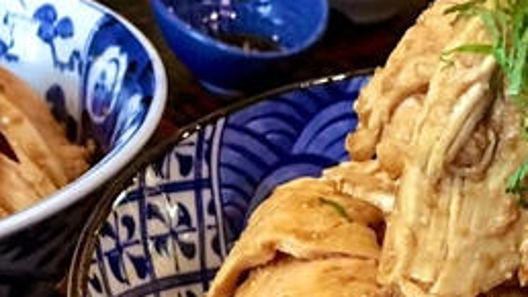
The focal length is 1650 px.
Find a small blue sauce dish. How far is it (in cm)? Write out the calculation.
Location: (238, 23)
Edges: (158, 23), (326, 19)
Span in pixels = sqrt((326 - 158)**2 + (23 - 19)**2) = 168 px
Real span ~ 6.8 cm
Distance = focal length * real span / span in pixels = 1650 * 6.8 / 168 = 66.8 cm
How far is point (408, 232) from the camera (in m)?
0.428
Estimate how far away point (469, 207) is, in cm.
42.1
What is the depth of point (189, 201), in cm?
49.8
